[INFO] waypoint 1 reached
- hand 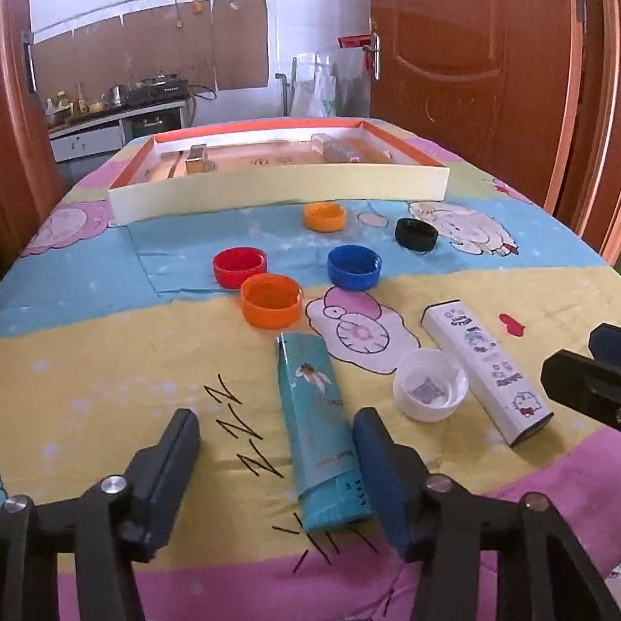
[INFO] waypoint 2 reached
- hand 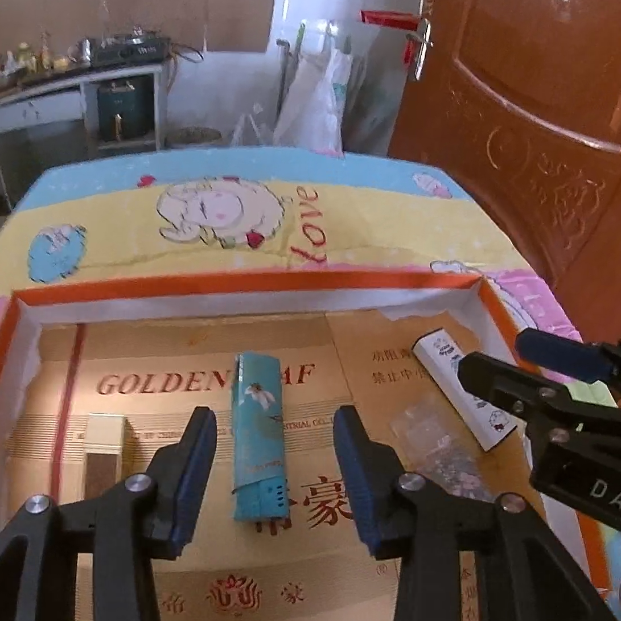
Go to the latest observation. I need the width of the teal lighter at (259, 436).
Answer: 2.2 cm
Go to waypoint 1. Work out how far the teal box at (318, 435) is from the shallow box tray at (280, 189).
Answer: 21.2 cm
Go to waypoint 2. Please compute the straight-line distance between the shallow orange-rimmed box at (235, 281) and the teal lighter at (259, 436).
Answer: 8.3 cm
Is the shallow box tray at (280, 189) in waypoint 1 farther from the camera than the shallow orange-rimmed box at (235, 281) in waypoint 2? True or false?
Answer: true
